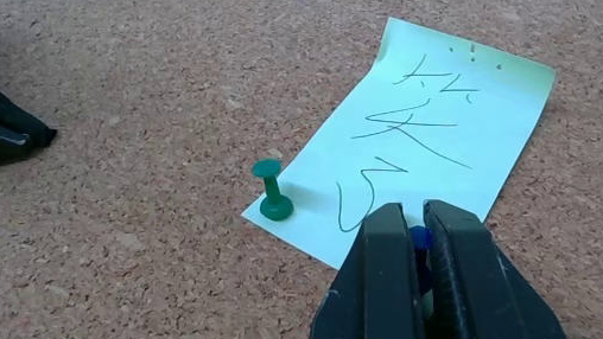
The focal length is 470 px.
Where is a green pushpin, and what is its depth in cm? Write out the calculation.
Position in the image: (273, 189)
Edge pixels: (266, 159), (279, 221)
Span in pixels = √((279 - 266)² + (221 - 159)²) = 63 px
Real span ≈ 1.5 cm
Depth = focal length · real span / span in pixels = 470 · 1.5 / 63 = 11.2 cm
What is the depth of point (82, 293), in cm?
10.2
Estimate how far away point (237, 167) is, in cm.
12.2
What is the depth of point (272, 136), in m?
0.128
